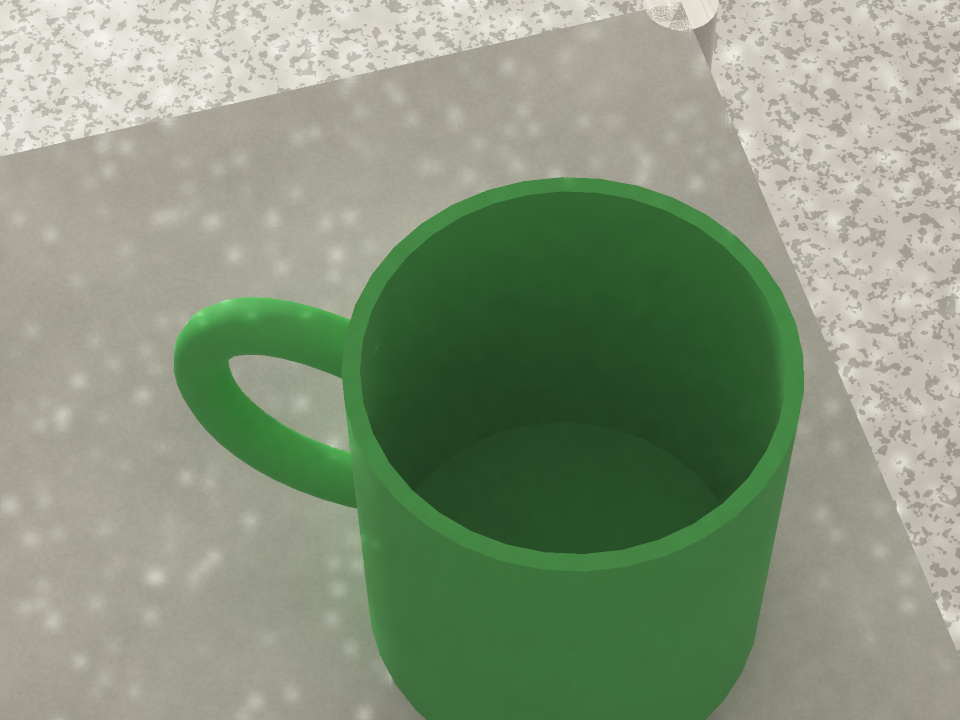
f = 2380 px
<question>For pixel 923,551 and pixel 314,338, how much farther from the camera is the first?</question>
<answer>780mm</answer>
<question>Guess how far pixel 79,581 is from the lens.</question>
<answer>458mm</answer>
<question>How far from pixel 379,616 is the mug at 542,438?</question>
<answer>58mm</answer>
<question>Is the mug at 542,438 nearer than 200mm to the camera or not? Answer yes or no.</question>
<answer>no</answer>
